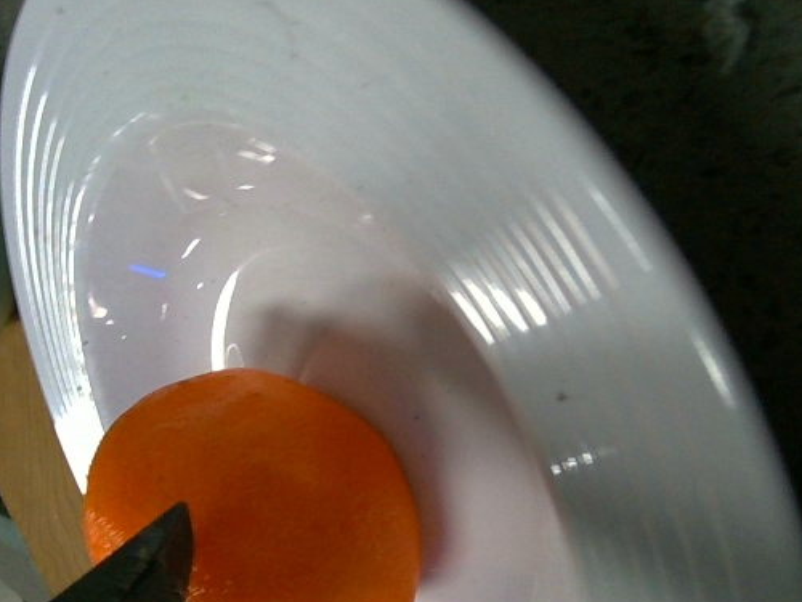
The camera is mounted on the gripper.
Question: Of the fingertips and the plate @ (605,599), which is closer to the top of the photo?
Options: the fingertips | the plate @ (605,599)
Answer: the fingertips

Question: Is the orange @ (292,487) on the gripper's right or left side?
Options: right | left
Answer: left

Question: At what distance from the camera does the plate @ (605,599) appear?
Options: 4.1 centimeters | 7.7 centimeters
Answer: 7.7 centimeters

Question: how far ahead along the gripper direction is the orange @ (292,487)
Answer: 1.3 centimeters

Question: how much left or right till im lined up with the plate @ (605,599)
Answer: right 1.9 centimeters

